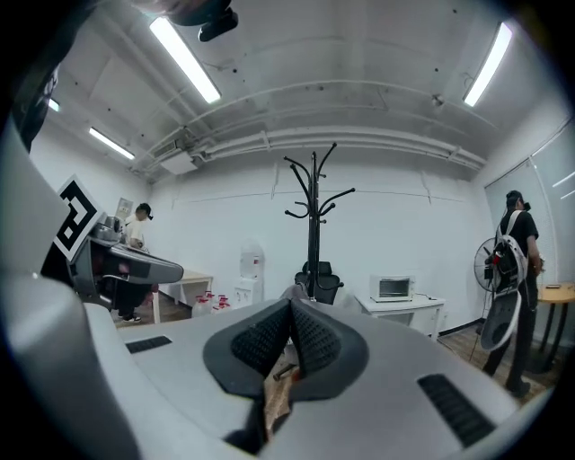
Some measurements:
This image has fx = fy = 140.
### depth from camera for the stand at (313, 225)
Approx. 0.63 m.

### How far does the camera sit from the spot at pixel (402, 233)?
Approx. 1.57 m.

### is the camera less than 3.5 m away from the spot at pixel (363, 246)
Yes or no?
Yes.

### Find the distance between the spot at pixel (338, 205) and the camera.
Approx. 1.89 m.

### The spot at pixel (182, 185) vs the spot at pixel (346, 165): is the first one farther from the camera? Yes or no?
Yes.

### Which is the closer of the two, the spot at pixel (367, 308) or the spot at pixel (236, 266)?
The spot at pixel (367, 308).

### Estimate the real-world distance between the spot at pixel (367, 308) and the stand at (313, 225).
Approx. 1.03 m.

